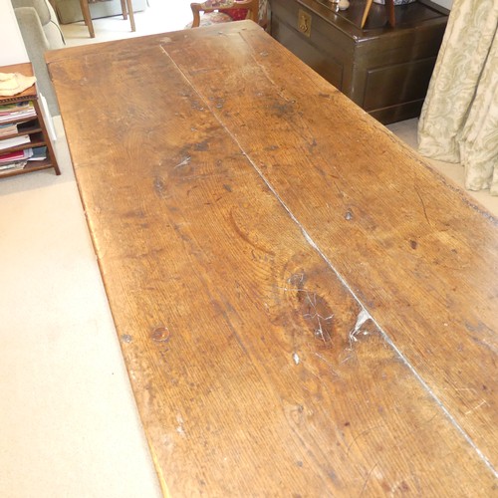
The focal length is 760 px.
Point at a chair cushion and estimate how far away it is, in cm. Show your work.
Location: (214, 18)
Opposite edges: (200, 20), (230, 17)
Size in pixels = √((230 - 200)² + (20 - 17)²) = 30 px
True size ≈ 18.2 cm
Distance = focal length × true size / size in pixels = 760 × 18.2 / 30 = 461.1 cm
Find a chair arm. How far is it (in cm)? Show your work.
Location: (37, 52)
Opposite edges: (24, 7), (54, 115)
Size in pixels = √((54 - 24)² + (115 - 7)²) = 112 px
True size ≈ 60.5 cm
Distance = focal length × true size / size in pixels = 760 × 60.5 / 112 = 410.5 cm
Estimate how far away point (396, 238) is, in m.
2.54
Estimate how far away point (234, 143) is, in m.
2.83
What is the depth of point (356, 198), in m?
2.64
